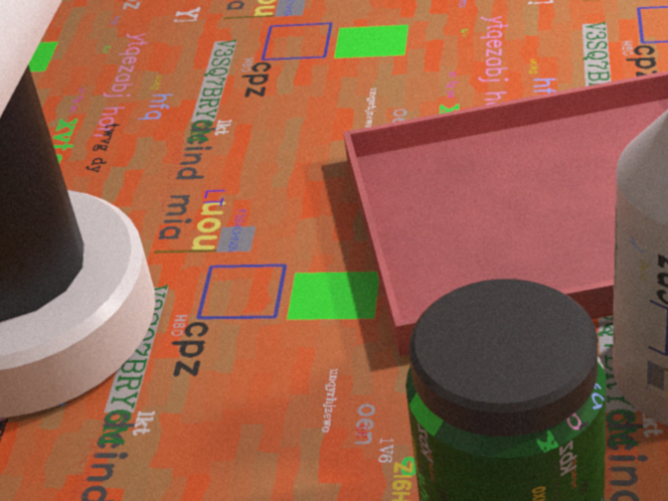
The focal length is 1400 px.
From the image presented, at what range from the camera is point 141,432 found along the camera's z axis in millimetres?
563

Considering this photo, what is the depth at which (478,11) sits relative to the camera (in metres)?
0.771

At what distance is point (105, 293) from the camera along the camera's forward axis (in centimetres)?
57.7

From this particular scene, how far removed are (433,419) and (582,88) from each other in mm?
280

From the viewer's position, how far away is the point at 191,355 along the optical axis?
0.594 metres

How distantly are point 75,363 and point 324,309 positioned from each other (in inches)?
4.33

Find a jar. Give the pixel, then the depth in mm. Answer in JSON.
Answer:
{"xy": [507, 396], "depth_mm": 425}

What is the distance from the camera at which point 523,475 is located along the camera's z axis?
0.438 m

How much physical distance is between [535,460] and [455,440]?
0.025m

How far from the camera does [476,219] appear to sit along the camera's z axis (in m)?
0.634

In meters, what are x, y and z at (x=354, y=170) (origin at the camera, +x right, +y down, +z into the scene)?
(0.009, -0.037, 0.648)

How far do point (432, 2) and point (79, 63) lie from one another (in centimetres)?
20.1

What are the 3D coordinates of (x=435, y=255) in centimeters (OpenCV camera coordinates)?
(4.5, 0.2, 61.8)

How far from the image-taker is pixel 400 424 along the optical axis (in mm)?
551

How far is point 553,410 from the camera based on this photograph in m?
0.426
